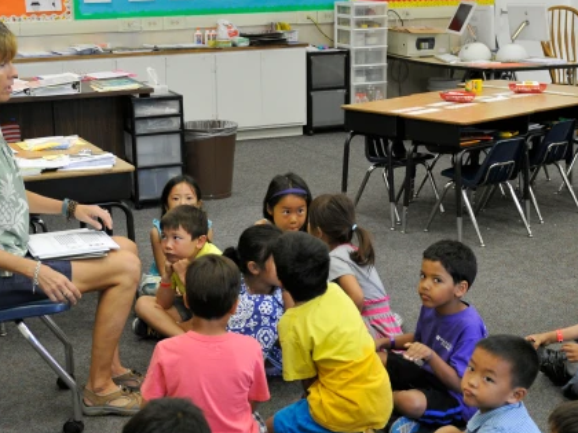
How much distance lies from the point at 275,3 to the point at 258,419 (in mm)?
6270

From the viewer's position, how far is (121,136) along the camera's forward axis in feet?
21.1

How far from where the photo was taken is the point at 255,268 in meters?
3.35

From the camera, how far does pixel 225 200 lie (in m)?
6.48

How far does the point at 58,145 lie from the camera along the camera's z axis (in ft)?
14.9

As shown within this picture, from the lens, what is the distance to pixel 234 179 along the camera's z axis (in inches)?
277

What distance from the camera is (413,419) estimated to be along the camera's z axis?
319 cm

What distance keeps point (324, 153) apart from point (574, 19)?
3.09m

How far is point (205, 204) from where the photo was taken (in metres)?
6.37

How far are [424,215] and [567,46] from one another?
3901 mm

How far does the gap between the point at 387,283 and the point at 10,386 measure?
1.87 m

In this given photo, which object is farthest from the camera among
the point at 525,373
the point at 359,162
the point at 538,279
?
the point at 359,162

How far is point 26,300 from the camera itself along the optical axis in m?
3.10

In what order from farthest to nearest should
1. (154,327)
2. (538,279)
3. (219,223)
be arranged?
1. (219,223)
2. (538,279)
3. (154,327)

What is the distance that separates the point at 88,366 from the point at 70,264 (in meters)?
0.76

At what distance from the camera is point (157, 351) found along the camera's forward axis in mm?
2677

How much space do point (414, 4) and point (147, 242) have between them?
15.4ft

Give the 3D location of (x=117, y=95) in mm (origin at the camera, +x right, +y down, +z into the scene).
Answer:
(-1049, -741, 6194)

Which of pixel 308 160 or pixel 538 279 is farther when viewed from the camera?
pixel 308 160

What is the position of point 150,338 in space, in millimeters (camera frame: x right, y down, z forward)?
(-565, 501, 4106)

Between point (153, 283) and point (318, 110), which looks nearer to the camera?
point (153, 283)

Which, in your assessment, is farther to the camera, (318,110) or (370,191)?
(318,110)

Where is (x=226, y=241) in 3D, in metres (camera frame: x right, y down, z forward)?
(-0.34, 0.13, 5.48)
